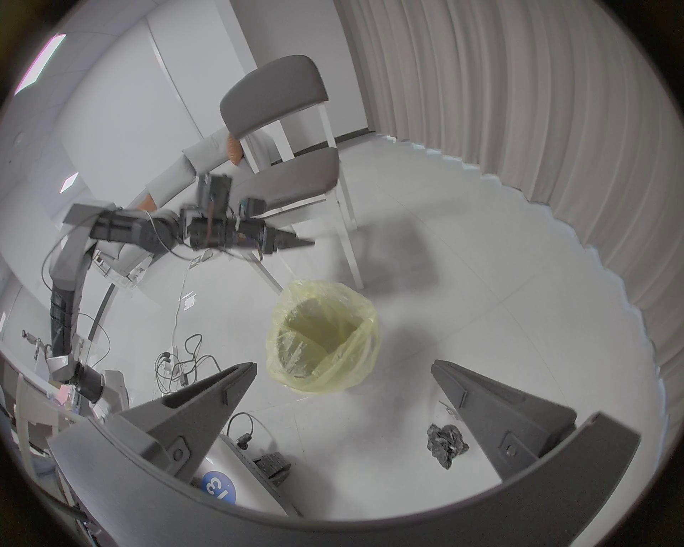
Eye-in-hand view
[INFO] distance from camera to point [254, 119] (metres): 0.50
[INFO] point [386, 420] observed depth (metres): 0.43
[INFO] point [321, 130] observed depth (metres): 2.02
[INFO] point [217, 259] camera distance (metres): 1.19
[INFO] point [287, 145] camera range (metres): 1.49
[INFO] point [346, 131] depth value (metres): 2.11
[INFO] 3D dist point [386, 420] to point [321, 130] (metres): 2.80
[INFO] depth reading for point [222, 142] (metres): 1.54
